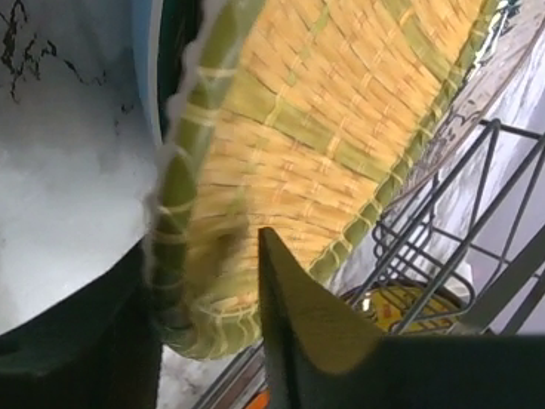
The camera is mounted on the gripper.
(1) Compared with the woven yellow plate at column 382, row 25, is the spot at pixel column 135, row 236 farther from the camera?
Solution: yes
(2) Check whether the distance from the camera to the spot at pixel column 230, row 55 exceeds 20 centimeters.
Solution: no
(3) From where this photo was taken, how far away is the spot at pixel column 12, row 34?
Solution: ~12.6 centimeters
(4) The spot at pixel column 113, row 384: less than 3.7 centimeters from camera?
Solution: no
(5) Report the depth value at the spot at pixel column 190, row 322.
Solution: ~13.0 centimeters
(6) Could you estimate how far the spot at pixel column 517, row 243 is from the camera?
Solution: ~89.5 centimeters
